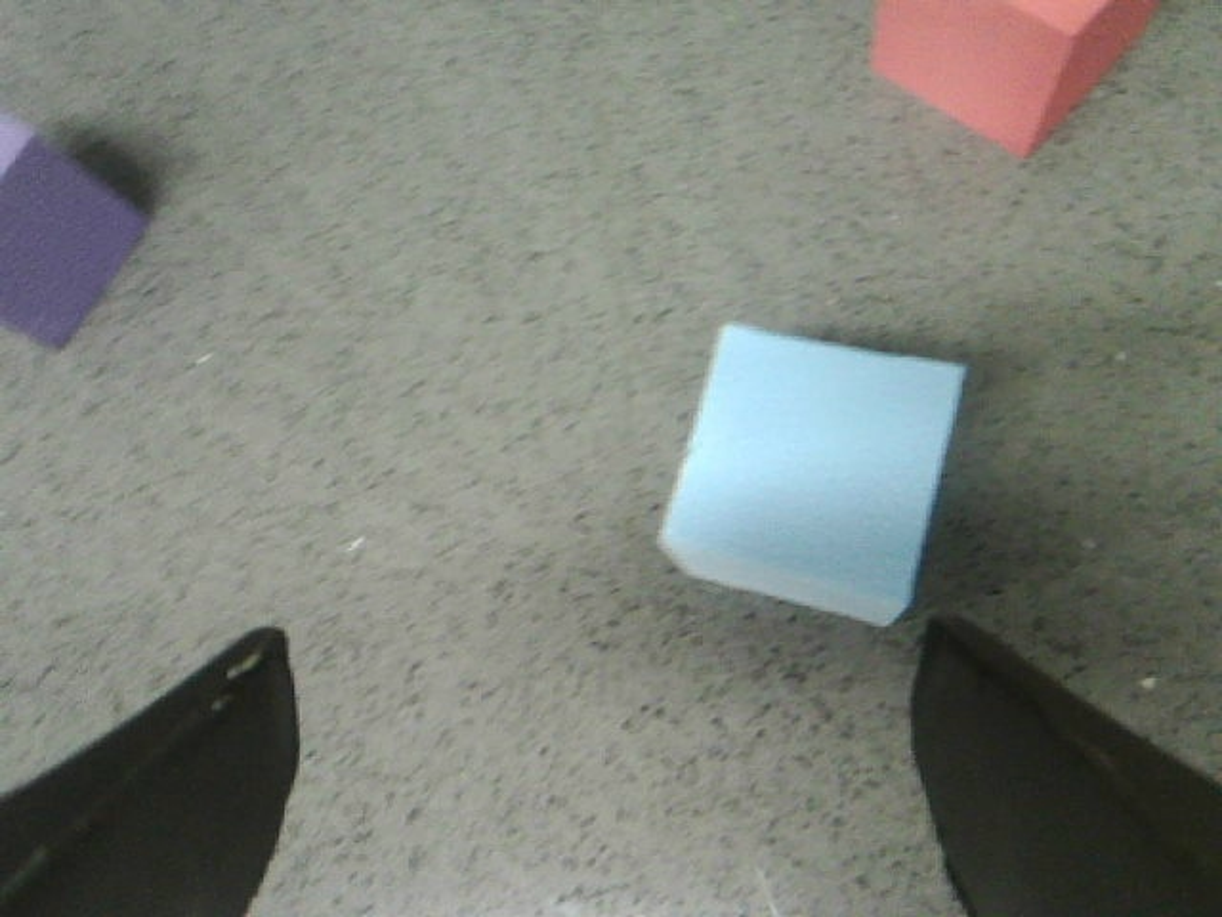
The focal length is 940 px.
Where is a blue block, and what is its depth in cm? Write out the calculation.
Pixel: (816, 449)
Edge pixels: (690, 441), (932, 498)
Size in pixels = √((932 - 690)² + (498 - 441)²) = 249 px
Real size ≈ 5.8 cm
Depth = focal length × real size / size in pixels = 940 × 5.8 / 249 = 21.9 cm
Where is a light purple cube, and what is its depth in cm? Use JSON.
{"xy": [69, 230], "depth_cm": 33.7}
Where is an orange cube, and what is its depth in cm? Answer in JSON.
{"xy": [1003, 65], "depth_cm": 27.2}
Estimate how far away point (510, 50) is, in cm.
35.6
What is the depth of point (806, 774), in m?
0.265
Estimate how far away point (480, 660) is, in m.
0.292
